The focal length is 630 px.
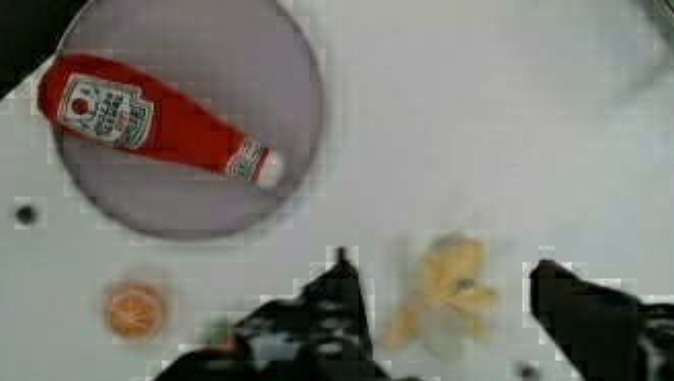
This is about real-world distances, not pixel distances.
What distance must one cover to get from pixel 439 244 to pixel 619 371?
472 millimetres

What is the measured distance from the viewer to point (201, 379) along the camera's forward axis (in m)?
0.10

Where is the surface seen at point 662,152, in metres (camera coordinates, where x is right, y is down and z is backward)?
(0.317, -0.037, -0.622)

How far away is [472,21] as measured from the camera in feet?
1.98

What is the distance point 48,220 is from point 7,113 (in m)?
0.10

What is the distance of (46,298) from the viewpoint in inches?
22.88

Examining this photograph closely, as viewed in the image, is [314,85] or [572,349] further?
[314,85]

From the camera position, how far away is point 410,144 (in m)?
0.60

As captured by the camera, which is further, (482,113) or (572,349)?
(482,113)

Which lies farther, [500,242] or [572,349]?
[500,242]

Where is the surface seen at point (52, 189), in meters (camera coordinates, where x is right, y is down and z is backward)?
(-0.261, -0.001, -0.578)

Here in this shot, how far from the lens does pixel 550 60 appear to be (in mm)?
610

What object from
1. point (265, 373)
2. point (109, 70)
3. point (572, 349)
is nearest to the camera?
point (265, 373)

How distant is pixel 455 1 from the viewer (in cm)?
60.2

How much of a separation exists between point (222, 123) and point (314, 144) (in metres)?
0.09

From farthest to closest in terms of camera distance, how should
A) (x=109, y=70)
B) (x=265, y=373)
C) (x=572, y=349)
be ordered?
(x=109, y=70) > (x=572, y=349) > (x=265, y=373)

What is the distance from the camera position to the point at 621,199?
620 millimetres

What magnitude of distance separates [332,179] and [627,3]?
333 millimetres

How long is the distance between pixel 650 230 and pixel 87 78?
0.54 metres

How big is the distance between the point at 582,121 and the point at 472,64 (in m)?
0.12

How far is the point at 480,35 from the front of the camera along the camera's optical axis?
0.60 meters

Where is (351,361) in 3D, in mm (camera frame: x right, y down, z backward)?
(2, 29, -107)

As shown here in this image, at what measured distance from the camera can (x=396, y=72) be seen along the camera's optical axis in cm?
60.2
